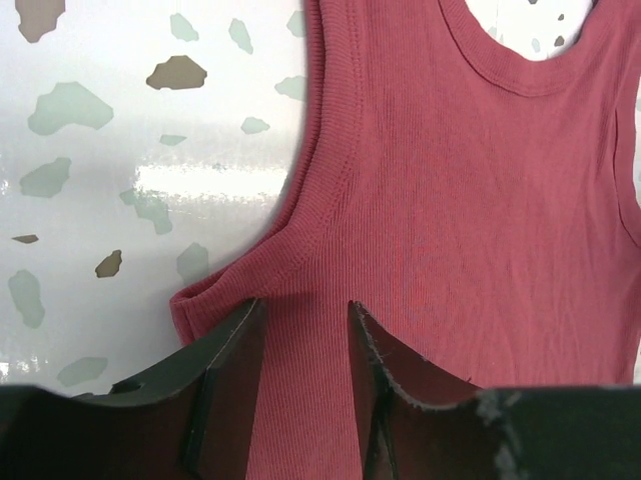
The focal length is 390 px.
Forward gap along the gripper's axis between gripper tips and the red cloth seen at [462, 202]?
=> 7.3 centimetres
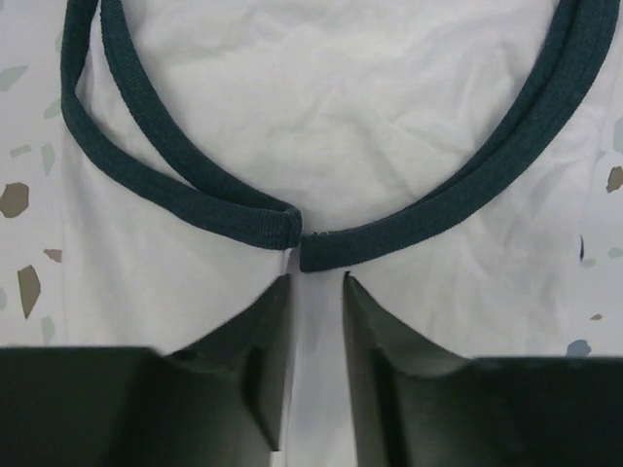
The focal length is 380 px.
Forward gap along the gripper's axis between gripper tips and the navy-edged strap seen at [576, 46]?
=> 8.5 centimetres
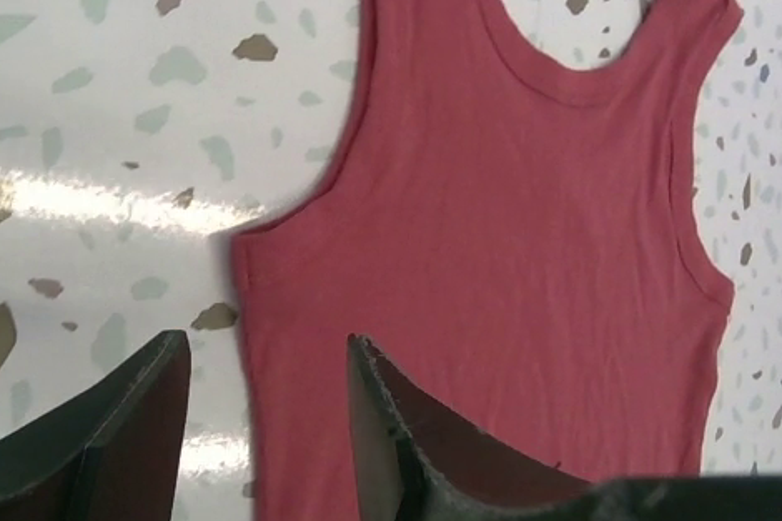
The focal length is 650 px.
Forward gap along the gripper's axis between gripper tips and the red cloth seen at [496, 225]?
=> 14.4 centimetres
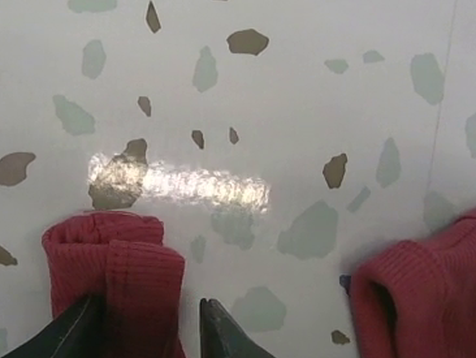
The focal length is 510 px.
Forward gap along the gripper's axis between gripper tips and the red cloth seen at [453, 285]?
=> 1.5 centimetres
